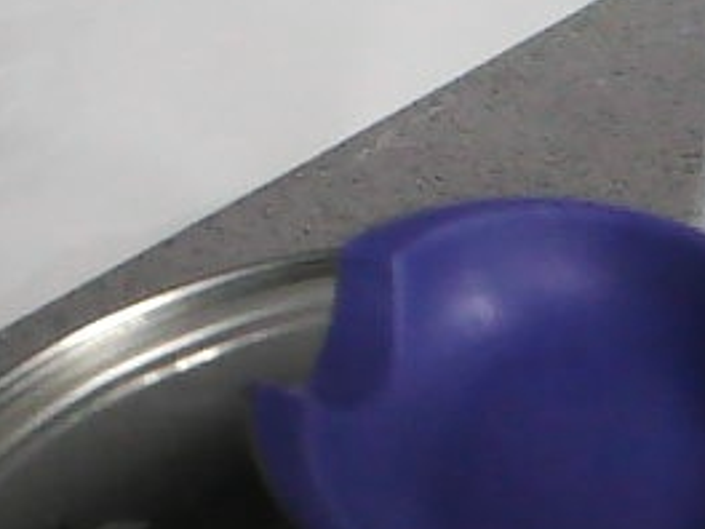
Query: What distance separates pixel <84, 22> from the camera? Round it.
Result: 39 centimeters
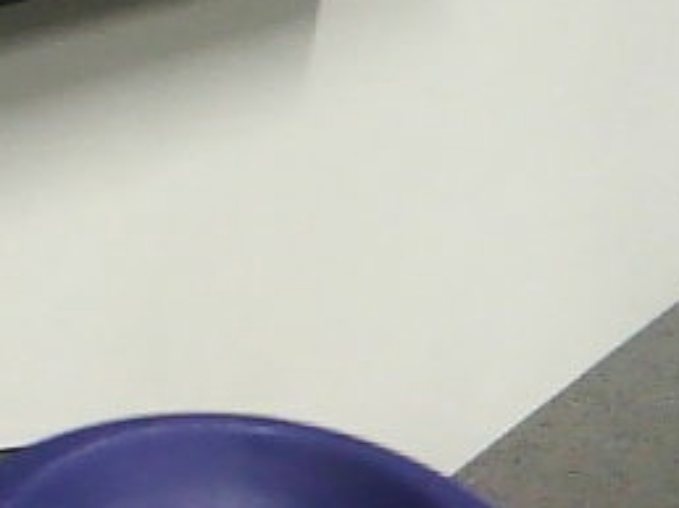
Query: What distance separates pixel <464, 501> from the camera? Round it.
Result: 12 centimeters
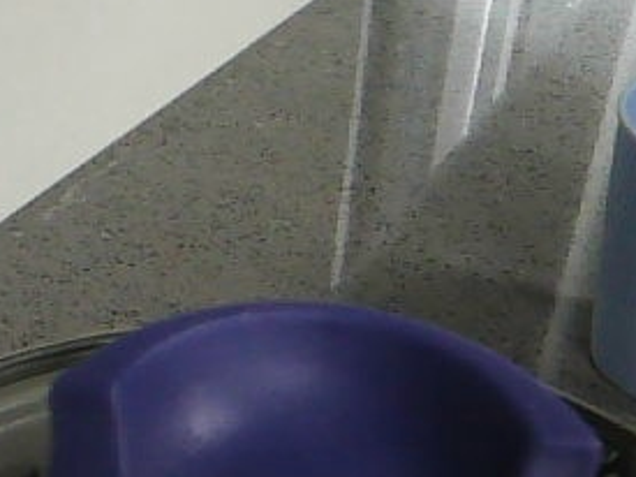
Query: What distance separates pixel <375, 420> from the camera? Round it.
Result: 13 centimeters
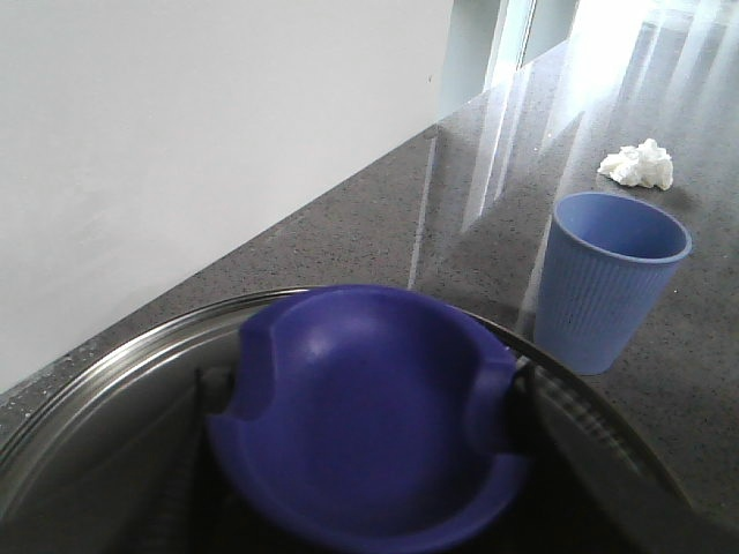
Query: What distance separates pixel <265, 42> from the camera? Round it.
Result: 40 centimeters
